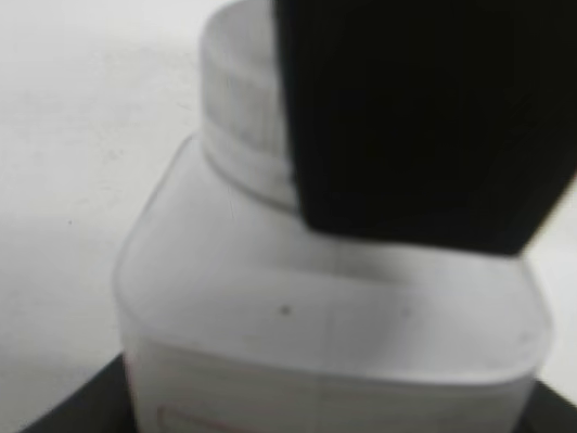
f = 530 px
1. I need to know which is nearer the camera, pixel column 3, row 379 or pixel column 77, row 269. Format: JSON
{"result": "pixel column 3, row 379"}
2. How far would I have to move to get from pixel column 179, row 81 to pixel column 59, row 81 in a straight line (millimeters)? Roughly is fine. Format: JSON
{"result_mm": 67}
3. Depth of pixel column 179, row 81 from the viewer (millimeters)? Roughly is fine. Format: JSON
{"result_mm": 324}
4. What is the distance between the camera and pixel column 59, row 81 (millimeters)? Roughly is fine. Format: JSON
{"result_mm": 305}
